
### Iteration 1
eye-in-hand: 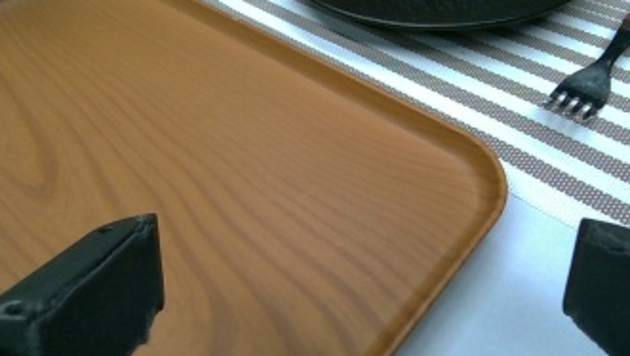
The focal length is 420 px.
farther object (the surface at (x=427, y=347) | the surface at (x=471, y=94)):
surface at (x=471, y=94)

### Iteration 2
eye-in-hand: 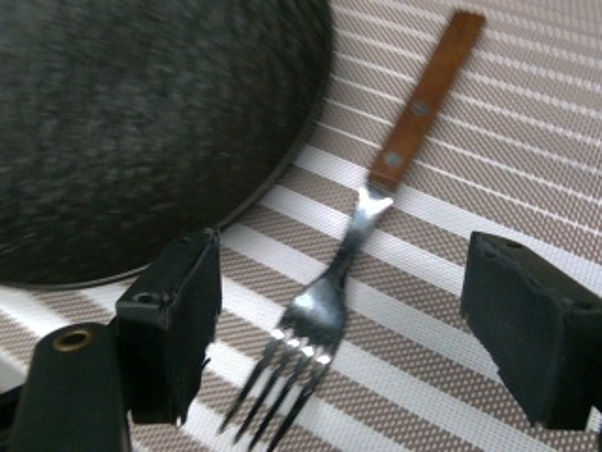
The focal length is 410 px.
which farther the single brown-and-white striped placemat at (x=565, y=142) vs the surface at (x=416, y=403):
single brown-and-white striped placemat at (x=565, y=142)
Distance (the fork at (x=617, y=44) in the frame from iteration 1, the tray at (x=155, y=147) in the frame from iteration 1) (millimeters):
256

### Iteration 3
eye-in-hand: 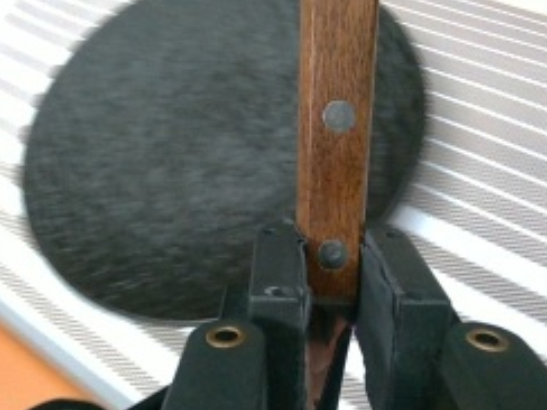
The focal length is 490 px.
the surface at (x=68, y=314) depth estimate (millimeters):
238
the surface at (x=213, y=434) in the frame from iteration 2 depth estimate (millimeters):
149

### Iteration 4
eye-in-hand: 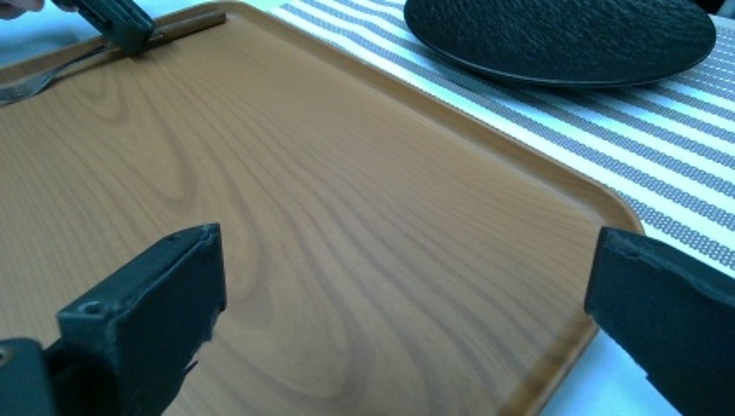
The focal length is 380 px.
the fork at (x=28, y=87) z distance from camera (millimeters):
266
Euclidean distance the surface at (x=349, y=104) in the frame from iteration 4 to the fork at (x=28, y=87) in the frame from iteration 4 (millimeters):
232
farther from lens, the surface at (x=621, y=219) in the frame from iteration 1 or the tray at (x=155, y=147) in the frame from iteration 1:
tray at (x=155, y=147) in the frame from iteration 1
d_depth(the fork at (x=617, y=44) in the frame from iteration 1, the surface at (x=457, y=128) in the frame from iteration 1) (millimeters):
42
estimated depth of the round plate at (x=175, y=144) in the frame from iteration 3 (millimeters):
261
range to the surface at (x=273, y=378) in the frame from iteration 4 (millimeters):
131
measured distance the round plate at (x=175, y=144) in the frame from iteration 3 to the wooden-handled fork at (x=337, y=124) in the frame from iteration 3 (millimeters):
188
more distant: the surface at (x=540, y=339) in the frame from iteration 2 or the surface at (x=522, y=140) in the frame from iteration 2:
surface at (x=522, y=140) in the frame from iteration 2
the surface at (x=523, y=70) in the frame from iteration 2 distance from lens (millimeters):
183
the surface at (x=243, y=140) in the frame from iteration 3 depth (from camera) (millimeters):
252
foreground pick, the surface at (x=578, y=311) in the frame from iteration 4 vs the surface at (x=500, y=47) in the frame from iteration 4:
surface at (x=578, y=311) in the frame from iteration 4
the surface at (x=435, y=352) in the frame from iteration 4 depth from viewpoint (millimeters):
135
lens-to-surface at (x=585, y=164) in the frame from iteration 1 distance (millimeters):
187
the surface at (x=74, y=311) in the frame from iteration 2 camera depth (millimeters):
170
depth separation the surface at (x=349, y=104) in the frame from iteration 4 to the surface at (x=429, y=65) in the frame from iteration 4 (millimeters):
36
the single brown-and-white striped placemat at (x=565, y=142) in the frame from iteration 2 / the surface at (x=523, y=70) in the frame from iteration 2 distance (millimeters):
39
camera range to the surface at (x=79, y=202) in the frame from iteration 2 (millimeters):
175
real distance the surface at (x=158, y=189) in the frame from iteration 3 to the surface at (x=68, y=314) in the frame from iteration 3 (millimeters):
76
